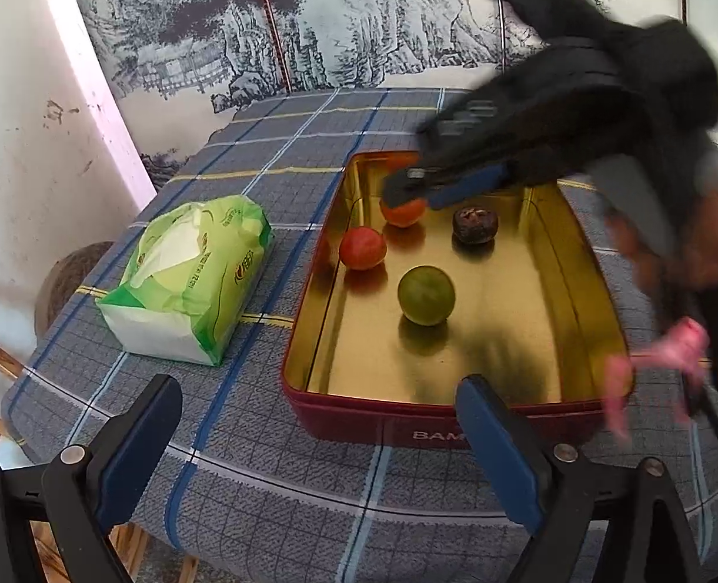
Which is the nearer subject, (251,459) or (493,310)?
(251,459)

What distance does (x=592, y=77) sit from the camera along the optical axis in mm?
78

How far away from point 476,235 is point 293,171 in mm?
238

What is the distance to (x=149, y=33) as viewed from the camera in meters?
0.59

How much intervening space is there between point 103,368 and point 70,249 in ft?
2.47

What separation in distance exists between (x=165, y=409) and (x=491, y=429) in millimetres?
91

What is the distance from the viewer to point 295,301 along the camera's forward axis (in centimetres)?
26.1

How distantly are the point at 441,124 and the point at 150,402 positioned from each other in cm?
13.2

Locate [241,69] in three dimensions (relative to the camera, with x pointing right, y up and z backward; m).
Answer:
(-0.256, 0.505, -0.681)

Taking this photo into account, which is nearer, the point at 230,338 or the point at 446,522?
the point at 446,522

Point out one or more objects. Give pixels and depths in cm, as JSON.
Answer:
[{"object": "checked tablecloth", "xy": [263, 478], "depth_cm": 17.2}]

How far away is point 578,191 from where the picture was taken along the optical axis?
0.32 metres

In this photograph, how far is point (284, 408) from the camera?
0.662 ft

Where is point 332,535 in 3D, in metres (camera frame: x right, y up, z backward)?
(-0.010, -0.120, -0.149)

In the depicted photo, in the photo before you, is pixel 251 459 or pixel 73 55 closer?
pixel 251 459

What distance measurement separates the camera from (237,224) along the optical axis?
9.98 inches

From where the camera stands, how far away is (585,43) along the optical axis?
0.255 feet

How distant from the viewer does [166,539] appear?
0.497ft
